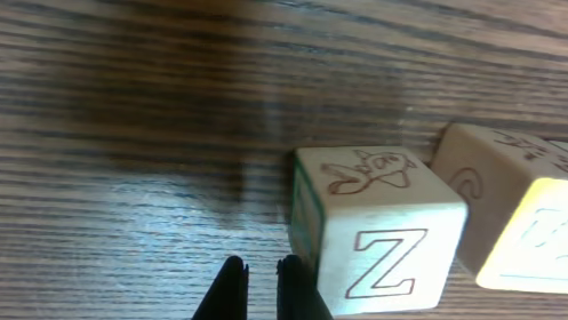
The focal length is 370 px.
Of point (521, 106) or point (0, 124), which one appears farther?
point (521, 106)

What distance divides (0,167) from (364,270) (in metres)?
0.090

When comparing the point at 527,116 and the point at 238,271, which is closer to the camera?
the point at 238,271

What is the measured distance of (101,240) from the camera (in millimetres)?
102

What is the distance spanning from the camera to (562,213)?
0.280ft

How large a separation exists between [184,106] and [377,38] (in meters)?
0.049

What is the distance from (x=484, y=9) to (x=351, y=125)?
0.042m

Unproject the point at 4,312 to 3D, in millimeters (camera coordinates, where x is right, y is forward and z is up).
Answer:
(-85, 107, -46)

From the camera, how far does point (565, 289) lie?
9.6cm

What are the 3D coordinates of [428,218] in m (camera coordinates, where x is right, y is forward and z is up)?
(0.029, 0.077, -0.012)

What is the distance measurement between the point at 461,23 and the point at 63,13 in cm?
9.2

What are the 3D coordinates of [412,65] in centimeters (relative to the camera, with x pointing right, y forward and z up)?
(3.2, 9.4, 2.4)

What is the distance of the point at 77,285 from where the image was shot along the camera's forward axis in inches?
4.23

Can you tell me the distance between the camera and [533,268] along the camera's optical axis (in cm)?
9.1

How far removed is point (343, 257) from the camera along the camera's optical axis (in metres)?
0.078

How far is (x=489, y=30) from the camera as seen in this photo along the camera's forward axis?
0.094 meters

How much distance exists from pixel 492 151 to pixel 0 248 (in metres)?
0.130

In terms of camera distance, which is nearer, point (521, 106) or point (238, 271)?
point (238, 271)

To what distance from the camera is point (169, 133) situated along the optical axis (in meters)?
0.091

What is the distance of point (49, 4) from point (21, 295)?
8.5cm

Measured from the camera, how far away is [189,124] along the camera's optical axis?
9.1cm
